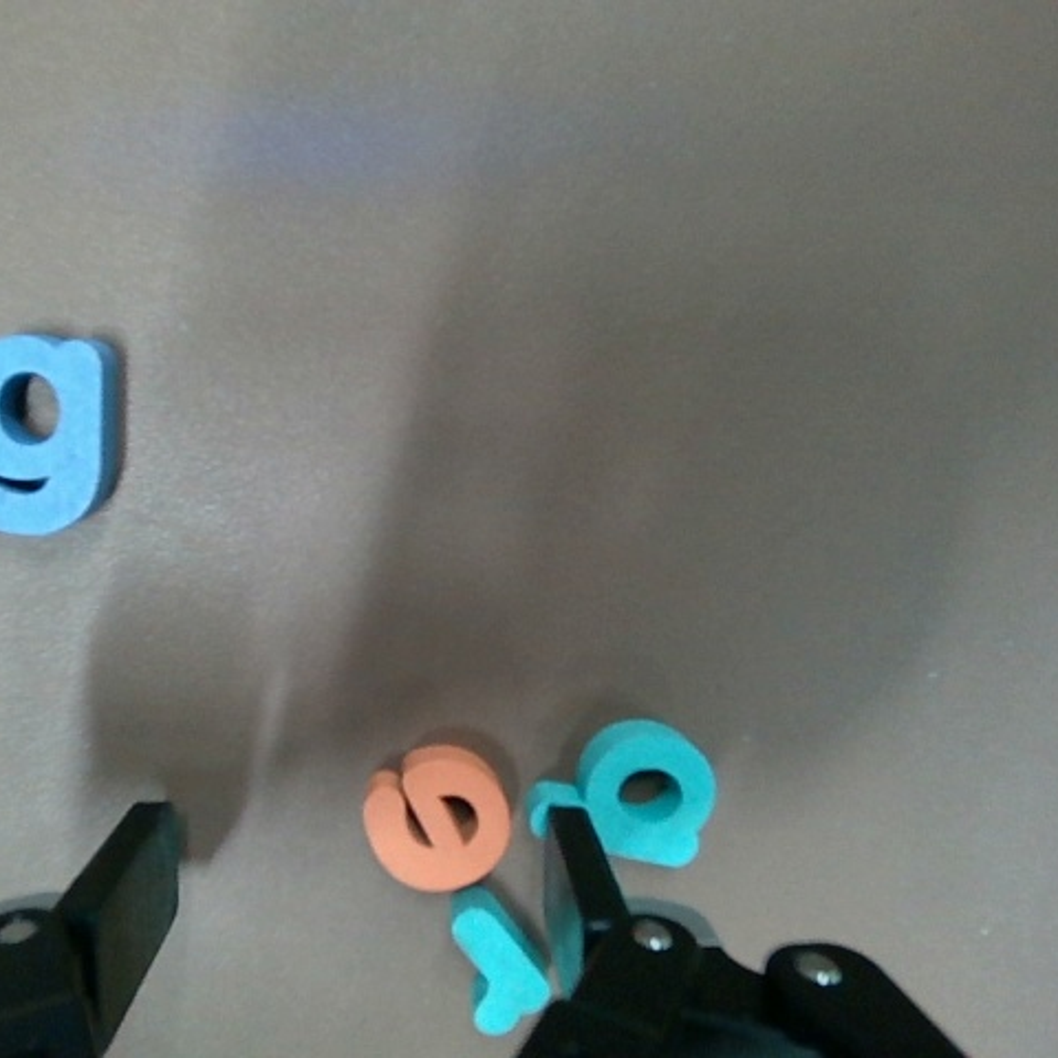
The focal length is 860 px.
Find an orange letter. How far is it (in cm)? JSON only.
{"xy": [444, 854], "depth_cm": 15.3}
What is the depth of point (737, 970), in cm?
11.1
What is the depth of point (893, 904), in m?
0.167
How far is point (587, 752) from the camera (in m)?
0.158
